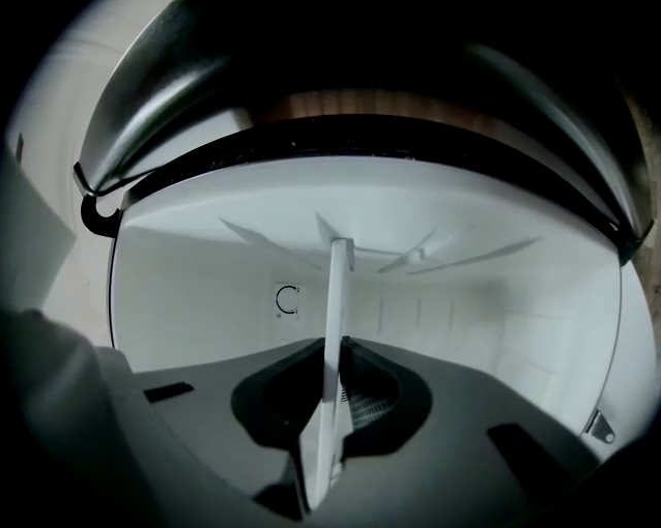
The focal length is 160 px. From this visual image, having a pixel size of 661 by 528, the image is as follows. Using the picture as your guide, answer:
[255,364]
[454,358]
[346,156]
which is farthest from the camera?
[454,358]

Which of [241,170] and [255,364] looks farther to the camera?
[255,364]

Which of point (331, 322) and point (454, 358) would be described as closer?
point (331, 322)

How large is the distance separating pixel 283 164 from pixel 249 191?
0.043 ft

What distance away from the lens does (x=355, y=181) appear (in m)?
0.045

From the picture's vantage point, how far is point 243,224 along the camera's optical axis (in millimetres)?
74

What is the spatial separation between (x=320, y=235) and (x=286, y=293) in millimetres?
186

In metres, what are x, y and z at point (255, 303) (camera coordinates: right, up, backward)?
(-0.112, -0.060, -0.218)

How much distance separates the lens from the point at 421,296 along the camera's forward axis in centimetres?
21.7

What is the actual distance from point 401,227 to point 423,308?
0.201m

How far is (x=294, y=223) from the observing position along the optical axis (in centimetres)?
7.2

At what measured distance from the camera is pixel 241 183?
0.041 metres

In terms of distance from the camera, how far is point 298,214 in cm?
6.5

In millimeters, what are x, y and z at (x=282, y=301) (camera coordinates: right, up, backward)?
(-78, -61, -245)

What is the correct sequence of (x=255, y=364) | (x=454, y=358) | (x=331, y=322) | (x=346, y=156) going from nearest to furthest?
1. (x=346, y=156)
2. (x=255, y=364)
3. (x=331, y=322)
4. (x=454, y=358)

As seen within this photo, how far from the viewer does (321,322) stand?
0.761 feet

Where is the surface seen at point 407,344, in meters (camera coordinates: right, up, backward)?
(0.119, -0.124, -0.212)

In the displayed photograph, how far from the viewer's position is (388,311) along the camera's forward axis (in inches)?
8.78

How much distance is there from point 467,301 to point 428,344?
95mm

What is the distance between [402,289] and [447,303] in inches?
3.13

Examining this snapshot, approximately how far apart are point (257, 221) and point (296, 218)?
21mm

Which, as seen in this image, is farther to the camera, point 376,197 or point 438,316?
point 438,316

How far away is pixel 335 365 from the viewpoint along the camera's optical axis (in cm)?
8.5
